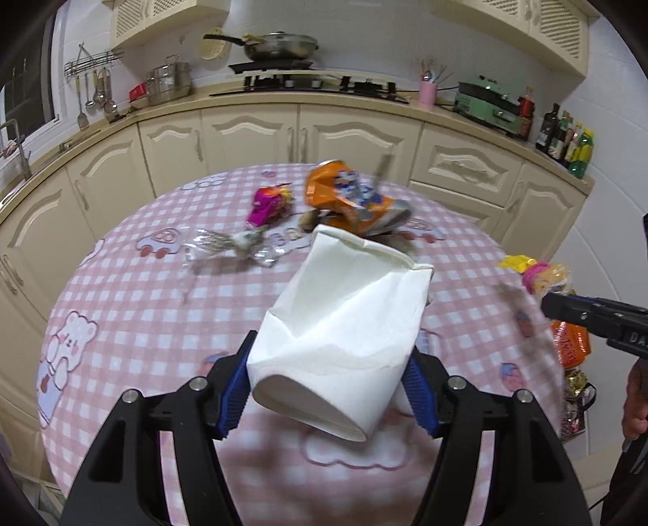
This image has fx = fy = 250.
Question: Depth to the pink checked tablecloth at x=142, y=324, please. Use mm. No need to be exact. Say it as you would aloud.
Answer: One hundred sixty-six millimetres.

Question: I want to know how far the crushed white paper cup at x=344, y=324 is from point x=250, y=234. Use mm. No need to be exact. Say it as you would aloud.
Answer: One hundred forty-three millimetres.

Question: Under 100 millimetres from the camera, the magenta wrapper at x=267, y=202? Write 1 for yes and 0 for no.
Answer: 0

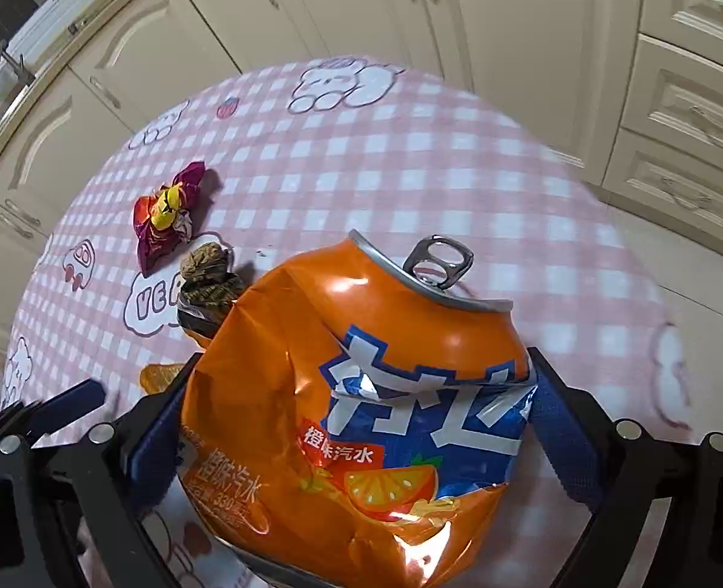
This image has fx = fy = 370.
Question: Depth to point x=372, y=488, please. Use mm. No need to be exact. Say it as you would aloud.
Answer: Eighty-eight millimetres.

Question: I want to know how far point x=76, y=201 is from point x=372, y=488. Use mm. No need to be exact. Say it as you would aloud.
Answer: Four hundred twenty-three millimetres.

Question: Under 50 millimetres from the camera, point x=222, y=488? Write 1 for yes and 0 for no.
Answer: 0

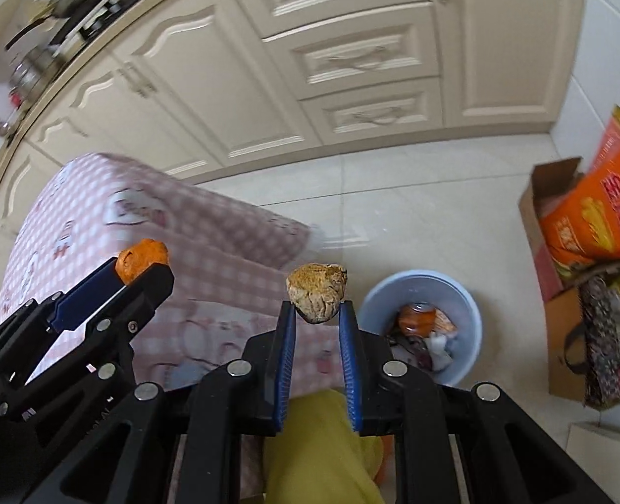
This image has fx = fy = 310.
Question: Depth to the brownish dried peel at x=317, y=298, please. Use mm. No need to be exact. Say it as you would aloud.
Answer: One hundred twenty millimetres.

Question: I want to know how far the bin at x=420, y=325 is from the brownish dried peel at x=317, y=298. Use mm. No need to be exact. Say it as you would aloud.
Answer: Six hundred fifty-three millimetres.

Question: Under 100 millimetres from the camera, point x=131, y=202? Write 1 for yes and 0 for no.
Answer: 0

